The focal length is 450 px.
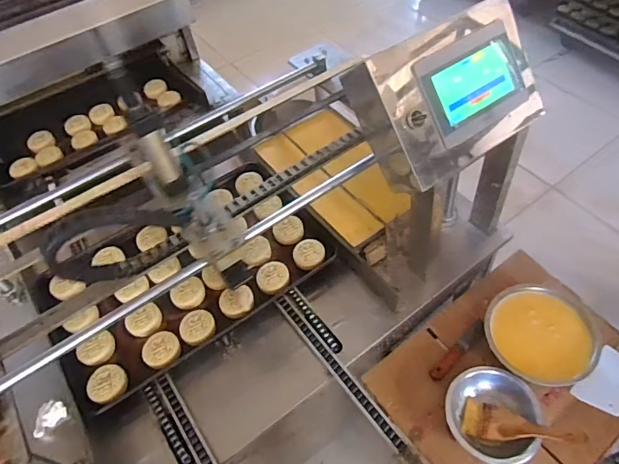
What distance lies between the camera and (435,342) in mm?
1030

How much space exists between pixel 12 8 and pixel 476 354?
5.397 feet

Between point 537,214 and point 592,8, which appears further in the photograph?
point 592,8

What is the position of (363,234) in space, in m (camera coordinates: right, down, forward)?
(0.122, 0.005, 1.003)

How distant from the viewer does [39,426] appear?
0.881 meters

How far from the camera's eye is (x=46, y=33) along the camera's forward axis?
1.342 metres

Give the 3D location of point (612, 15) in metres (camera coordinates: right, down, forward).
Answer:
(1.544, -1.100, 2.226)

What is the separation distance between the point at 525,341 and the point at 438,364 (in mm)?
189

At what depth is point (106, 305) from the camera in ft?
3.259

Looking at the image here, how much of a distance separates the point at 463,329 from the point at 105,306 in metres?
0.811

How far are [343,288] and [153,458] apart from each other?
54.5cm

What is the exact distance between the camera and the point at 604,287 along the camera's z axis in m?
1.767

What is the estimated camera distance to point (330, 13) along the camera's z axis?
2.683 meters

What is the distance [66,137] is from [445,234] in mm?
1135

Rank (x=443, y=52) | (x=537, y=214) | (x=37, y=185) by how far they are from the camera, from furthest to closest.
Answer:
1. (x=537, y=214)
2. (x=37, y=185)
3. (x=443, y=52)

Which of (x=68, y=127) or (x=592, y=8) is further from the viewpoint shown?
(x=592, y=8)

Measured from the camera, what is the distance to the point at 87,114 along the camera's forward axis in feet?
4.620

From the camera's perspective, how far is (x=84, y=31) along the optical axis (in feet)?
4.536

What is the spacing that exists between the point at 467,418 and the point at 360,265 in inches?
15.32

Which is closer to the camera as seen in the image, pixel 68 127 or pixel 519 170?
pixel 68 127

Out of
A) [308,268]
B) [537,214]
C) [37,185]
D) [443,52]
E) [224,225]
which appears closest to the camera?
[443,52]

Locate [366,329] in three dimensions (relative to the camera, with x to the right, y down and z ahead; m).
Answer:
(0.124, 0.213, 0.973)

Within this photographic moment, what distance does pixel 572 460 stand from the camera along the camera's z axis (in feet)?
2.762
